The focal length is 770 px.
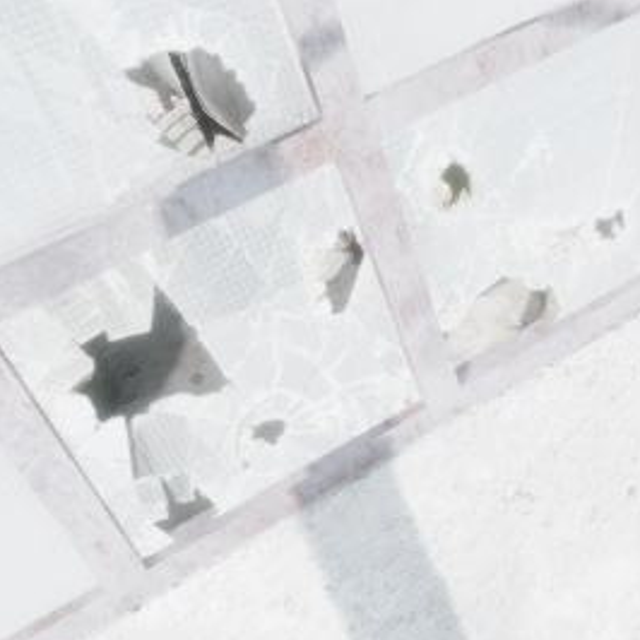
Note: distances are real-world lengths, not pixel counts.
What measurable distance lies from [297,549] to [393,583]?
512 mm

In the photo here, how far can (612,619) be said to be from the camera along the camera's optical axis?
3.89 meters

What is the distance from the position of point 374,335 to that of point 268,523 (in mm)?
5538

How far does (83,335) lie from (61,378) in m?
0.65

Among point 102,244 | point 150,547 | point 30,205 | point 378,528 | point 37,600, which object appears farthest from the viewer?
point 30,205

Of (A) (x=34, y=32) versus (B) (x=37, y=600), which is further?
(A) (x=34, y=32)

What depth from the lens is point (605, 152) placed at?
32.6 feet

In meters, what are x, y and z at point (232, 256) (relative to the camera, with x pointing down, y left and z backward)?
(-0.97, 1.27, -11.21)

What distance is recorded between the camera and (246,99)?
30.9 feet

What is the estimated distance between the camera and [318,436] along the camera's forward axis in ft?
24.0

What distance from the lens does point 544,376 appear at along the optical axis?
10.0 feet

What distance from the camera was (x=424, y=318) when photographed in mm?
2774

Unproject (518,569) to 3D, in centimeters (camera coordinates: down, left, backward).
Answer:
(108, -88, -347)

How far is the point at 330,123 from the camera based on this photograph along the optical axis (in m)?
2.34

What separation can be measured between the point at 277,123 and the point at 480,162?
7.96 ft

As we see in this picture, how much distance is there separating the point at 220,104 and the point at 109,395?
4.70m

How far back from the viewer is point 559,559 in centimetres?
355

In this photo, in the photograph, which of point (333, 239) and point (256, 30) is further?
point (333, 239)

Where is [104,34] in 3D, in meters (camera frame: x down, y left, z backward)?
(-7.06, 5.28, -18.57)

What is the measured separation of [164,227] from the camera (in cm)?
229

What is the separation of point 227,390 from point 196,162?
8.19m

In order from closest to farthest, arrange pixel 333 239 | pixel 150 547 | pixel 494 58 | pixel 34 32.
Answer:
pixel 494 58 → pixel 150 547 → pixel 333 239 → pixel 34 32

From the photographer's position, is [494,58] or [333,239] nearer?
[494,58]
